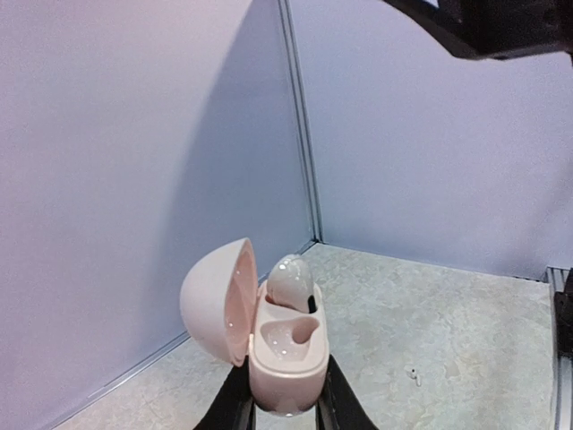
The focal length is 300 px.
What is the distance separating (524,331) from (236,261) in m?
0.643

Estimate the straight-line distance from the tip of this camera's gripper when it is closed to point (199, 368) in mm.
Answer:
534

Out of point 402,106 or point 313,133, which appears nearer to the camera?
point 402,106

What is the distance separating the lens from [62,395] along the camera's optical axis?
0.418 metres

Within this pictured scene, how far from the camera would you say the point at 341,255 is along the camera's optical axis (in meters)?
0.869

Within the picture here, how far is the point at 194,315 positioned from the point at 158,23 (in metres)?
0.659

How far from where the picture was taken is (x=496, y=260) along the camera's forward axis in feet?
2.192

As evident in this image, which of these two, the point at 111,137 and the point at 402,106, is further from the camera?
the point at 402,106

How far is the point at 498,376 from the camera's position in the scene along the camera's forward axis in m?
0.374

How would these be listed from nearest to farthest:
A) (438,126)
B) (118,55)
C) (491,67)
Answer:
(118,55), (491,67), (438,126)

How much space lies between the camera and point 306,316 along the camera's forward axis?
82 mm

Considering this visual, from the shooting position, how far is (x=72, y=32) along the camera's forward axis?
15.35 inches

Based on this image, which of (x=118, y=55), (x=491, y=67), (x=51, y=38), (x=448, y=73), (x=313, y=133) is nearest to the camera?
(x=51, y=38)

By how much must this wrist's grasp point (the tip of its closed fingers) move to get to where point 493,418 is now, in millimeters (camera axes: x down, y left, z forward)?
(259, -315, 215)

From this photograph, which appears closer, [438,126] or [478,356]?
[478,356]

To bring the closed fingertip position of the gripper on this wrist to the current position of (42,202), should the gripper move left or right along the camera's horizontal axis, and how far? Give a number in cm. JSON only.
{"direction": "left", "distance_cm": 40.7}

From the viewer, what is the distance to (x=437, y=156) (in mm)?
696

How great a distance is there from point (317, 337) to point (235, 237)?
2.301 ft

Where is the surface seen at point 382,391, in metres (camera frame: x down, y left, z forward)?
(0.296, -0.162, 0.422)

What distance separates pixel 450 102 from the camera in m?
0.624

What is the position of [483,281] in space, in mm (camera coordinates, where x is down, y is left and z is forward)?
(171, -483, 615)

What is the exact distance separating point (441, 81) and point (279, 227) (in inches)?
23.57

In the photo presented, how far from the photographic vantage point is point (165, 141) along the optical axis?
0.583 metres

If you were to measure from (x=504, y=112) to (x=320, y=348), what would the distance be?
2.409 ft

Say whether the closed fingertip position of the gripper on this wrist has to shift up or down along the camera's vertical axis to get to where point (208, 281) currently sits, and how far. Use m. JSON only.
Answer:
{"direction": "up", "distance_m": 0.035}

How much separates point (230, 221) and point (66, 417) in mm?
595

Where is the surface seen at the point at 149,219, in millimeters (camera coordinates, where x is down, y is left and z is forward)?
(16, 270, 575)
